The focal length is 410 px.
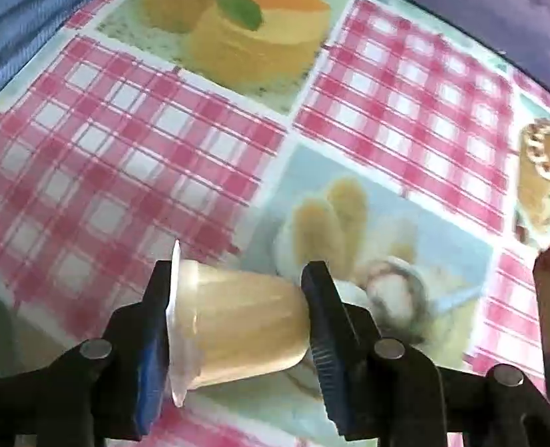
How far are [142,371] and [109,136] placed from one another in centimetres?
12.1

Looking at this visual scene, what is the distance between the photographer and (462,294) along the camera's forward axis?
175 millimetres

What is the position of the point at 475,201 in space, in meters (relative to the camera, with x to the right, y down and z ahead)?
(0.103, -0.008, 0.193)

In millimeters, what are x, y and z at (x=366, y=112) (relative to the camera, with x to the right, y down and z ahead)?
(47, -54, 197)

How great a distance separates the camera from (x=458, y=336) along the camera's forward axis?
0.552ft

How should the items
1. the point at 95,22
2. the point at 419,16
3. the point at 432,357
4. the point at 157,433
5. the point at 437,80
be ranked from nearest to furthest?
1. the point at 157,433
2. the point at 432,357
3. the point at 95,22
4. the point at 437,80
5. the point at 419,16

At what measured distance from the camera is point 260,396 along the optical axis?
14.5 centimetres

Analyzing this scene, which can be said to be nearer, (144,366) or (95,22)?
(144,366)

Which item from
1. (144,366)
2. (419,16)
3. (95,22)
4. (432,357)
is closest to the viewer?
(144,366)

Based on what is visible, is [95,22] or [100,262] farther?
[95,22]

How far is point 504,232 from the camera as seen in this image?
0.626 feet

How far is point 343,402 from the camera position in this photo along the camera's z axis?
79 millimetres

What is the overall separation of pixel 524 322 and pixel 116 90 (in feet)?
0.761

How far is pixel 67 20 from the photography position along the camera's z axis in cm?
18.1

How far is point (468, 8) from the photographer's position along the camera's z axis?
22.7 centimetres

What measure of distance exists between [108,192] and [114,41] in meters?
0.085

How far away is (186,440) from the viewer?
0.134 metres

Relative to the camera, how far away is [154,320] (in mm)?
92

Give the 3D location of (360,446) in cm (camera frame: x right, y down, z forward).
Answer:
(3.6, 9.0, 14.5)

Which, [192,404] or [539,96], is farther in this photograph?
[539,96]

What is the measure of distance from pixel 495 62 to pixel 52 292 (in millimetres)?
292

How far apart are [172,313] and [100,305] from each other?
0.193 ft

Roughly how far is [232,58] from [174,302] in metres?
0.136
